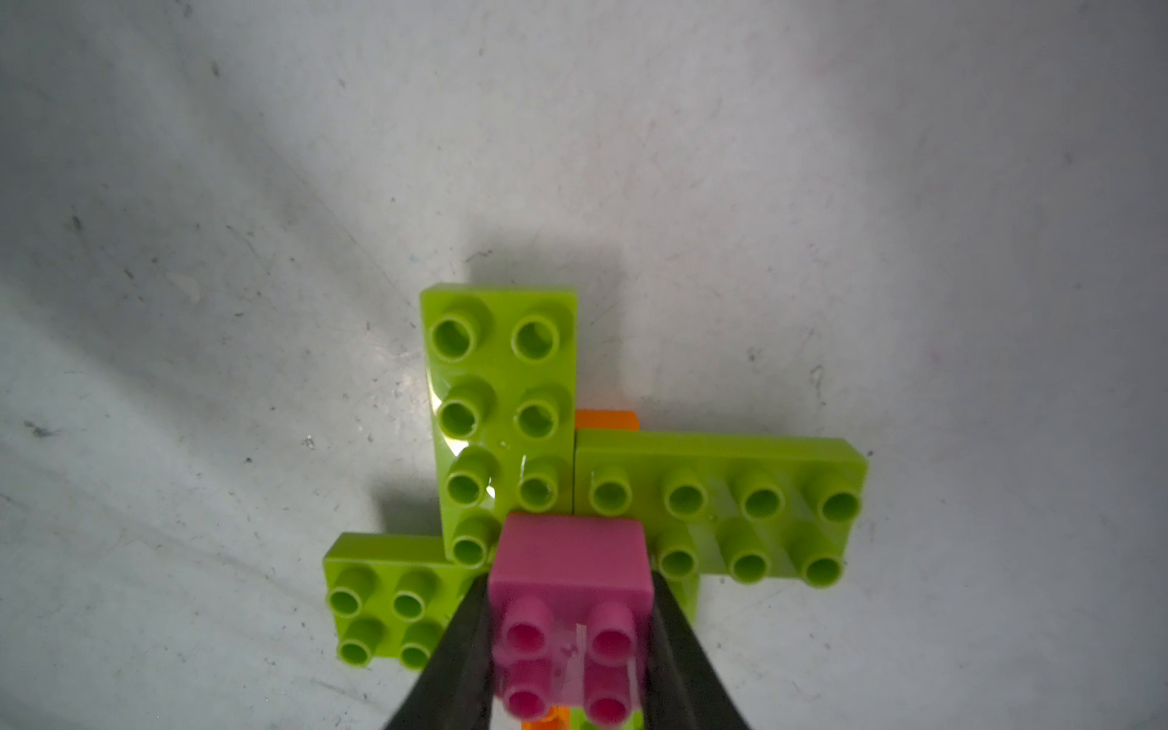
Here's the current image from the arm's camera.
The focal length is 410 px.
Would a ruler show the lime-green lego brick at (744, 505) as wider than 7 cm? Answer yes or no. No.
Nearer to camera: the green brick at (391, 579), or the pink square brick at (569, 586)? The pink square brick, I think.
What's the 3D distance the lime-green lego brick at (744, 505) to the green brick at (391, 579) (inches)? approx 3.4 in
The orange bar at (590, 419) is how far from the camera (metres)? About 0.103 m.
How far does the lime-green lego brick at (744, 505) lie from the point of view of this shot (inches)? Roughly 3.4 in from the viewpoint.
